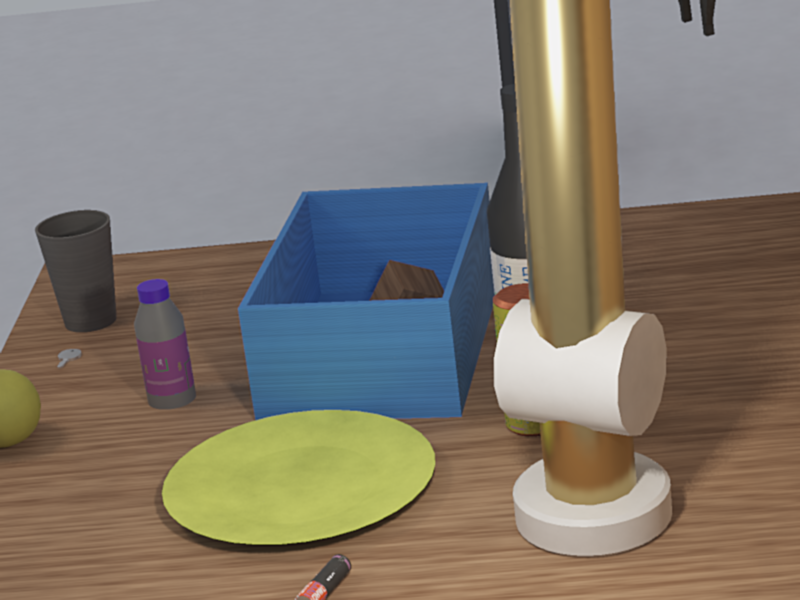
The camera is separated from the bottle at (163,348) by 2.01 meters.
The camera is separated from pixel (319,231) by 2.22 meters.
The camera is separated from pixel (477,277) by 2.08 meters.
The camera is separated from pixel (369,237) by 2.21 meters.
